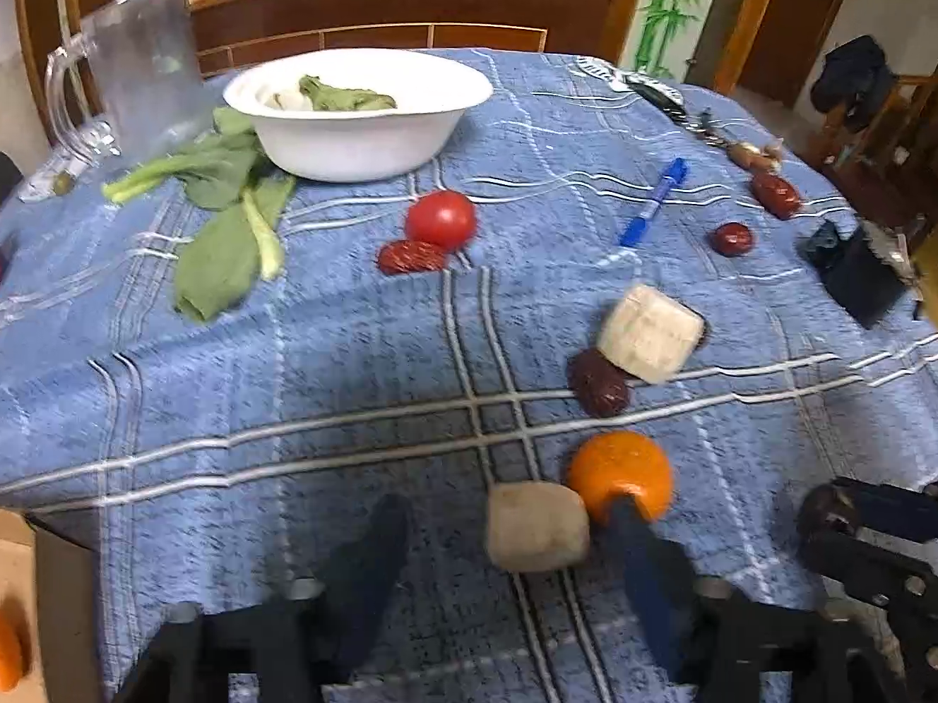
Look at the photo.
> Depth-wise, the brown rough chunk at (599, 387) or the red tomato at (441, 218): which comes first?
The brown rough chunk.
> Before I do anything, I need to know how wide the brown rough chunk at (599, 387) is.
About 19mm across.
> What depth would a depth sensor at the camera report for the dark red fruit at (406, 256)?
Approximately 171mm.
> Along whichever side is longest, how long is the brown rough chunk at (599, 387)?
About 27mm.
